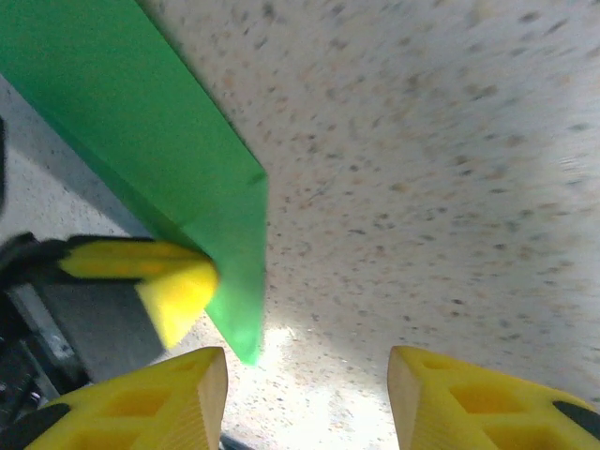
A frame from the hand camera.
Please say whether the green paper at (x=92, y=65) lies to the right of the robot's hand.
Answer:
no
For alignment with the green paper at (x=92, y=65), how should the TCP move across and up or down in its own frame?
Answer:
left: 3.3 inches and up: 2.6 inches
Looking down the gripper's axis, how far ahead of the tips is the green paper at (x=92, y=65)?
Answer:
~3.5 inches
